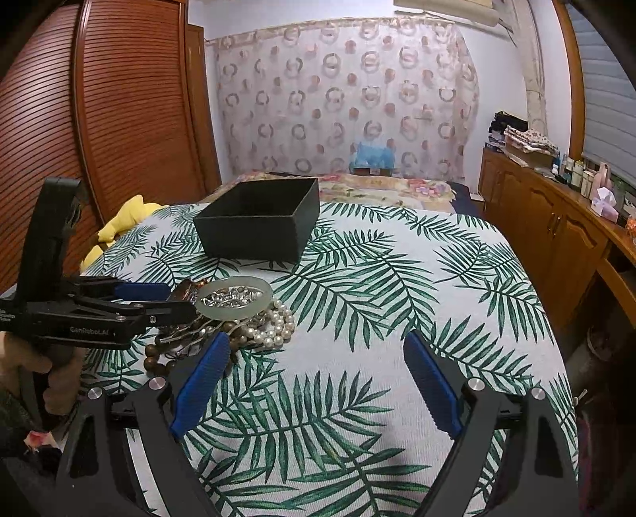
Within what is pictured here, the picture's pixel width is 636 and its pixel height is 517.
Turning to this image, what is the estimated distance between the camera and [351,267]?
256mm

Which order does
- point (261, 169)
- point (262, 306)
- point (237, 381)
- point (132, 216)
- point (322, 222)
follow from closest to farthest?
point (237, 381)
point (262, 306)
point (322, 222)
point (132, 216)
point (261, 169)

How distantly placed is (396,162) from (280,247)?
6.528 ft

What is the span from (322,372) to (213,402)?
3.28 inches

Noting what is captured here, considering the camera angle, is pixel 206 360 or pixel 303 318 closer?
pixel 206 360

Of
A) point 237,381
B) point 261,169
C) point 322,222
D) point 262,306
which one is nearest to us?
point 237,381

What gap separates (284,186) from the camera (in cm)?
34.4

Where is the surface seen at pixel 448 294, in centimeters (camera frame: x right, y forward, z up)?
(12.8, 21.2, -2.5)

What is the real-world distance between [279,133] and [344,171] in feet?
2.251

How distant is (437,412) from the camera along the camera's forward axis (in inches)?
2.72

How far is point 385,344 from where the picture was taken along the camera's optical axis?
0.178 metres

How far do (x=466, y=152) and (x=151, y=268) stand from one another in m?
2.278

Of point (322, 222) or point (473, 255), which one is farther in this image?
point (322, 222)

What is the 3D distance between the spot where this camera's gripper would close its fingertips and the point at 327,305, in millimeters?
88

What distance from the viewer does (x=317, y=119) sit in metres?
1.821

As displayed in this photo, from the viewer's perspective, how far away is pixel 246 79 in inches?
65.72

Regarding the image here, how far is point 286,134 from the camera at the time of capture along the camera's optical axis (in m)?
1.953

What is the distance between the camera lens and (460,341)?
169mm

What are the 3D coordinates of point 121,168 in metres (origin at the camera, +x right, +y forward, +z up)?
(-0.862, 0.753, 0.440)

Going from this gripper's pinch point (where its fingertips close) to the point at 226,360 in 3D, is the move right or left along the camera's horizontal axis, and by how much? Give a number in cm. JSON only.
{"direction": "left", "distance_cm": 4.5}

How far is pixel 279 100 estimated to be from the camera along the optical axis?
1765mm

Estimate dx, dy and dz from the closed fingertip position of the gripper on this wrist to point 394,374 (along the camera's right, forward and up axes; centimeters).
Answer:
(5.4, 2.7, -3.9)

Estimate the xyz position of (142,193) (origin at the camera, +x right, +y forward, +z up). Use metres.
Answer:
(-0.834, 0.913, 0.360)

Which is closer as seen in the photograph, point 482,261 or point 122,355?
point 122,355

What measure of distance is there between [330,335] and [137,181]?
118.1cm

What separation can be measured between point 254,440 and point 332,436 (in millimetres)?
50

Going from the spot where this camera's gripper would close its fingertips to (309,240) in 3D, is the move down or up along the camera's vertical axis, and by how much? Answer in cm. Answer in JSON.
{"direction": "up", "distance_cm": 7.1}
